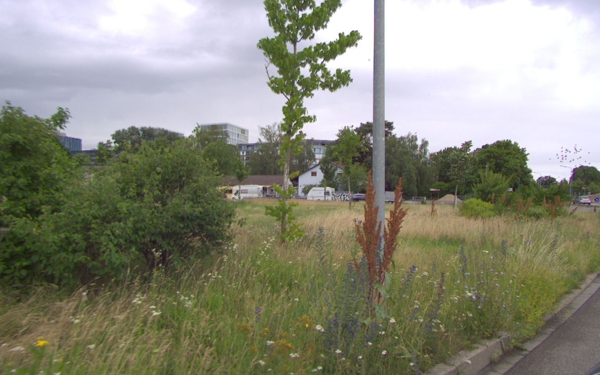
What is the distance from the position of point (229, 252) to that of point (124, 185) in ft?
7.35

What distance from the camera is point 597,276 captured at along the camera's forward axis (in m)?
7.77

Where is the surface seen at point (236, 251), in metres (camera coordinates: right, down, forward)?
(-1.08, 1.05, 6.48)

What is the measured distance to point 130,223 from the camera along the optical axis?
13.7 ft

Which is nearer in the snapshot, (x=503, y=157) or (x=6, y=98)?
(x=6, y=98)

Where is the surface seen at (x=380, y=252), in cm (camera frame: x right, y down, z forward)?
(160, 126, 781)

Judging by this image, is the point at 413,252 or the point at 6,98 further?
the point at 413,252

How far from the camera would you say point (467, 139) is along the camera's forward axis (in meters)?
32.9

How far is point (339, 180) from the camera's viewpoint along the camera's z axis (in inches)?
2792

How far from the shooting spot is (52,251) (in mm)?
3879

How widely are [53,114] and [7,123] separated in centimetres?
72

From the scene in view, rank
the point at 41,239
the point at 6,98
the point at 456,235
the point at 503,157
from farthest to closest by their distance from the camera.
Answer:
the point at 503,157, the point at 456,235, the point at 6,98, the point at 41,239

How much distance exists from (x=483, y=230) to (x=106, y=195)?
386 inches

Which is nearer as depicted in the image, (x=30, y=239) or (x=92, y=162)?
(x=30, y=239)

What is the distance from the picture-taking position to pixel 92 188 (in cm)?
419

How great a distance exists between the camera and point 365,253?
23.0 ft

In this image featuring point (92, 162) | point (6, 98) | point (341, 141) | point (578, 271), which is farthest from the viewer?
point (341, 141)

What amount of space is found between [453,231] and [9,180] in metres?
10.7

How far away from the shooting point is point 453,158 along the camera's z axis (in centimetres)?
3310

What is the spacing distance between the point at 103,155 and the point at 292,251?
363cm

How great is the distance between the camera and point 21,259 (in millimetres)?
4372

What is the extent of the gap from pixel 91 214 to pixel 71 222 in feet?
1.13

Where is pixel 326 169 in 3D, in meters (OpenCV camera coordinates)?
(3.34, -2.17, 49.37)
